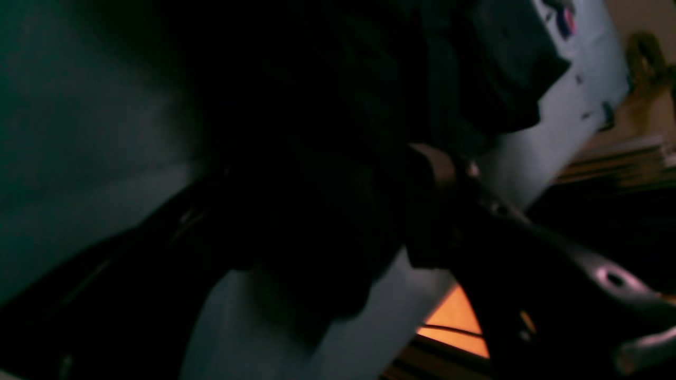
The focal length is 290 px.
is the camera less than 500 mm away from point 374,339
yes

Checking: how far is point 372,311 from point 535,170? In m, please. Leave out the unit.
0.314

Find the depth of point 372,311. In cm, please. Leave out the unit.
19.0

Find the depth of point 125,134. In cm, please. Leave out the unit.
13.2

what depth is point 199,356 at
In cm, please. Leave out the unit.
13.4

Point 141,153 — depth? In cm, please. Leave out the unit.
13.4

